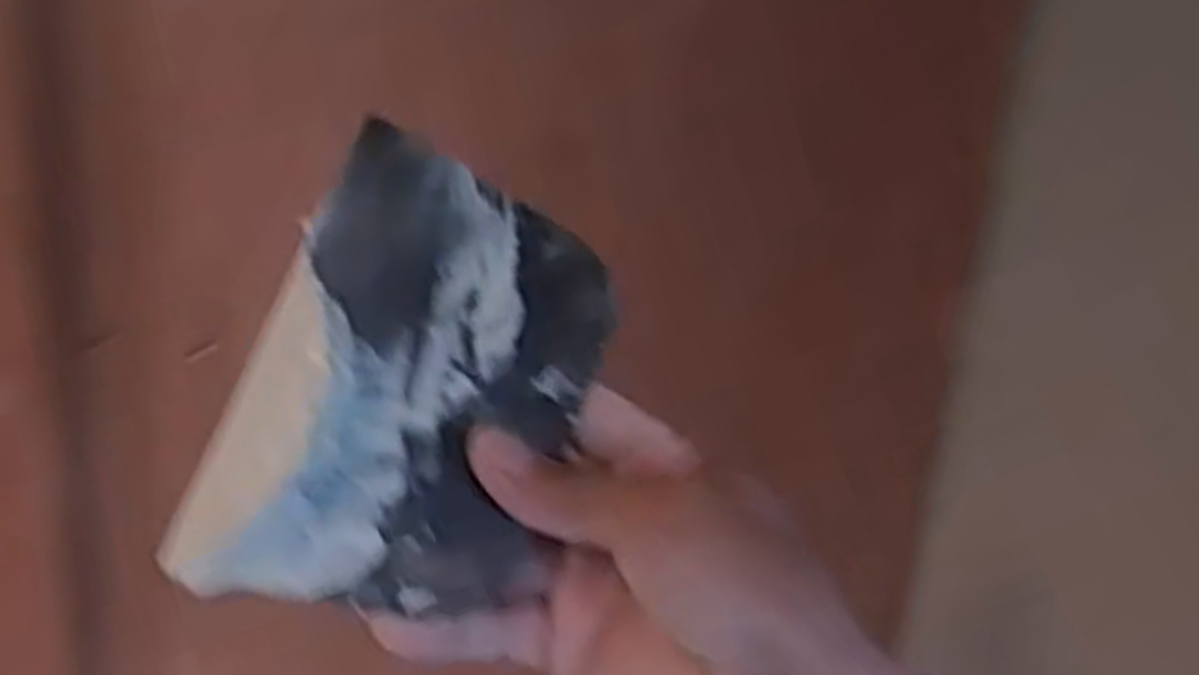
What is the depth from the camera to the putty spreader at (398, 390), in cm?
37.4
